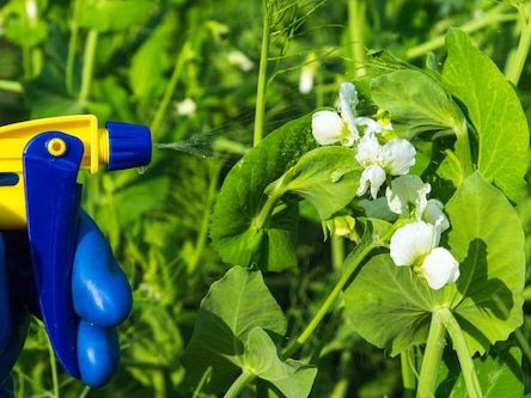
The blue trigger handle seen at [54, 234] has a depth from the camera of 60.0 cm.
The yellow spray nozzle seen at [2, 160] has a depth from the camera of 60.2 cm.
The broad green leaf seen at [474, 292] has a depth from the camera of 63.5 cm.
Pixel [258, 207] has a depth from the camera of 66.6 cm.
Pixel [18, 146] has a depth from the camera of 60.2 cm.
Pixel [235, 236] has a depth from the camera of 67.1 cm.
